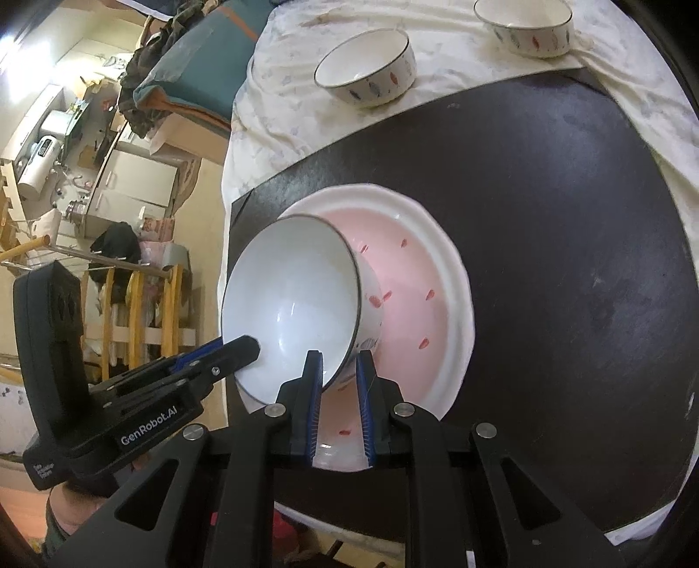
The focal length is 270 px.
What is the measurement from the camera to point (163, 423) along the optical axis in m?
0.086

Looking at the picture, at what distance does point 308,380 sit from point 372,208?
12.2 cm

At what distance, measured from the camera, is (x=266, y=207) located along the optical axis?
0.995 ft

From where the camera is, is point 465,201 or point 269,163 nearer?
point 465,201

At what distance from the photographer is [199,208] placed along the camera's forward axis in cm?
157.3

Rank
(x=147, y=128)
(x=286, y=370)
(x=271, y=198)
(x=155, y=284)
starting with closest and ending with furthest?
(x=286, y=370), (x=271, y=198), (x=147, y=128), (x=155, y=284)

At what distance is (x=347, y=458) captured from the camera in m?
0.143

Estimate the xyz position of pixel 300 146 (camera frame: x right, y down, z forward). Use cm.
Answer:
(-4.7, -17.5, 29.1)

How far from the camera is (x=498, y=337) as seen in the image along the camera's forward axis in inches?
5.73

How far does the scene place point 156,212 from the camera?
192.2 centimetres

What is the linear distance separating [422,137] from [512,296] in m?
0.150

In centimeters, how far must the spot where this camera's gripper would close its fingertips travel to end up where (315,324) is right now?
3.6

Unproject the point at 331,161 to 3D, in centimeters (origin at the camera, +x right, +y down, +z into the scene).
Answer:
(-0.7, -13.3, 25.4)

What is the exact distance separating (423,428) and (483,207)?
0.156 m

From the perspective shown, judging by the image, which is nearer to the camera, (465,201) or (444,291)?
(444,291)

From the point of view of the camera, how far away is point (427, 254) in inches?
5.86

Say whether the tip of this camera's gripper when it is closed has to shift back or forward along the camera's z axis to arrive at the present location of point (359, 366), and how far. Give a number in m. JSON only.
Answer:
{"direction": "back", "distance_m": 0.021}

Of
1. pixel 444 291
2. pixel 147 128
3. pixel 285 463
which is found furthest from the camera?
pixel 147 128

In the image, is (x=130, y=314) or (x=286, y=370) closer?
(x=286, y=370)

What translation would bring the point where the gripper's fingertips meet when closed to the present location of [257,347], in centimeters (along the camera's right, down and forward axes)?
(-5.3, 0.0, 3.7)

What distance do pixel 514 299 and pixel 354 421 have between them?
0.430 ft

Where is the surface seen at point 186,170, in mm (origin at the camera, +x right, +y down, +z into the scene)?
(-1396, -1105, 2010)

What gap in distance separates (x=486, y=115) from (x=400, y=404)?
22.5 centimetres

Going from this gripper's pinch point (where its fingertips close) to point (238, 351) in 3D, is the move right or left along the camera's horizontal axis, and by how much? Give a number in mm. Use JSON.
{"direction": "left", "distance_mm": 63}

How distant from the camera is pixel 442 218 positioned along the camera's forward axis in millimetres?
179

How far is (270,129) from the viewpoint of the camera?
1.093 ft

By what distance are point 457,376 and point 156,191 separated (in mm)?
2672
